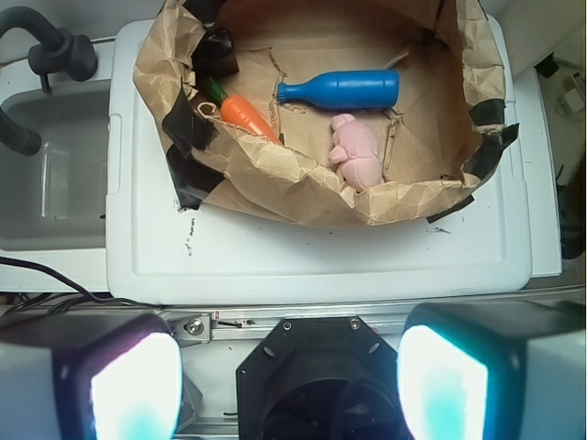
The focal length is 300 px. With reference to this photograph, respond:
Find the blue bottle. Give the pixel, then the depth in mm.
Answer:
(342,89), 276 mm

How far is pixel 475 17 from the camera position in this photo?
0.19m

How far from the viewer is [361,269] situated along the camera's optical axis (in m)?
0.29

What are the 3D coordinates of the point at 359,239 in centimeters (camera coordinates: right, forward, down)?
(7.8, 29.1, 1.5)

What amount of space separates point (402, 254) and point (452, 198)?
10.4cm

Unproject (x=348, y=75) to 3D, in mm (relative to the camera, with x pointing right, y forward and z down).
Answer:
(65, 275, -138)

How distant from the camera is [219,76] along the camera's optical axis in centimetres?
29.3

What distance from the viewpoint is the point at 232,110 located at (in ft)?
0.90

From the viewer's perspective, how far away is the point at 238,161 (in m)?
0.19

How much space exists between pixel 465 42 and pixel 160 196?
11.25 inches

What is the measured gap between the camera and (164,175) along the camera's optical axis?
30.0 cm

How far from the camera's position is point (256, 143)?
0.613ft

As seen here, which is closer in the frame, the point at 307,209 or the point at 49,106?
the point at 307,209

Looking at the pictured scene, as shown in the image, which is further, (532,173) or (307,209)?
(532,173)

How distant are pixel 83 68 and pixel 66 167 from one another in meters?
0.11

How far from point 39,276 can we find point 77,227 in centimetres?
6.8

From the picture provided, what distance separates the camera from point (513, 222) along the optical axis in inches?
11.19
